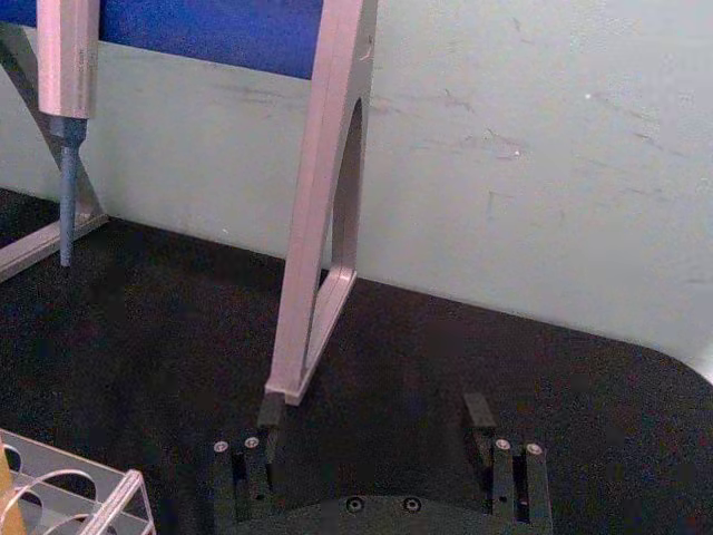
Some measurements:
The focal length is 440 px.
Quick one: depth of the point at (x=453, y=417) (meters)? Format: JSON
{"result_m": 0.315}
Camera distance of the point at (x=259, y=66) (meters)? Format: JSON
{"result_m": 0.248}
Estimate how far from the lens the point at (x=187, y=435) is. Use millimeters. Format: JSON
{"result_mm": 278}
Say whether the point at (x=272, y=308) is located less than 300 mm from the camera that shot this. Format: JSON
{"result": false}
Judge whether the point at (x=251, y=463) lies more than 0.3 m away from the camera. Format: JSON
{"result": false}
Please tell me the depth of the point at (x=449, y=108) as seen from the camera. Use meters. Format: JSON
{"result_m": 0.355}
